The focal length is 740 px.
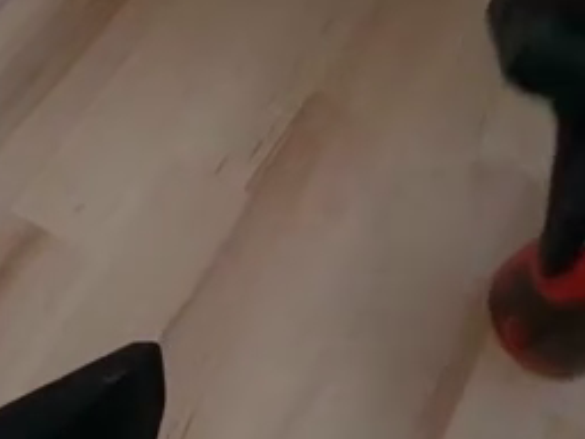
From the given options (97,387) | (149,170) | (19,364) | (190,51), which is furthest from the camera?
(190,51)

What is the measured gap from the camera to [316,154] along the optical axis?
1.287 ft

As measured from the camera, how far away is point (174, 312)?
0.35 meters

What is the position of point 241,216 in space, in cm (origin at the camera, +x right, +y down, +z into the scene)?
(-2.5, -0.1, 37.4)

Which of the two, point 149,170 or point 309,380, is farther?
point 149,170

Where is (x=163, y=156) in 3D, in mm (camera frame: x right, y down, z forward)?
(-64, -31, 381)

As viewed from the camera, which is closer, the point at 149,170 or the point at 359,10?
the point at 149,170

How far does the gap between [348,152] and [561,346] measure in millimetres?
155

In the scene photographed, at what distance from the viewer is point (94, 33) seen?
402 mm

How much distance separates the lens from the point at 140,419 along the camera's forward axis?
0.321 feet

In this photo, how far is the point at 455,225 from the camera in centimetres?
38.7

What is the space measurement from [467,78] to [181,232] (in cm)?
18.5

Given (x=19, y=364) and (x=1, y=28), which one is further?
(x=1, y=28)

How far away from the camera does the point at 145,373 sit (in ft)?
0.33

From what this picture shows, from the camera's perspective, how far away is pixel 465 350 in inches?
14.25

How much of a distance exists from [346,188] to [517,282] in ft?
0.36

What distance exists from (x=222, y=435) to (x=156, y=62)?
0.641 feet

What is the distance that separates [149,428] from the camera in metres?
0.10

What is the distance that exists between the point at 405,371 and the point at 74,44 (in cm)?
23.8

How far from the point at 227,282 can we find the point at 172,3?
0.528ft

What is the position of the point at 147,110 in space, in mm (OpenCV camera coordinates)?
(-73, -55, 389)

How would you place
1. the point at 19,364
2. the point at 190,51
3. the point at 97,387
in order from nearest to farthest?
1. the point at 97,387
2. the point at 19,364
3. the point at 190,51

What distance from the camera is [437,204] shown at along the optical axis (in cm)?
39.0
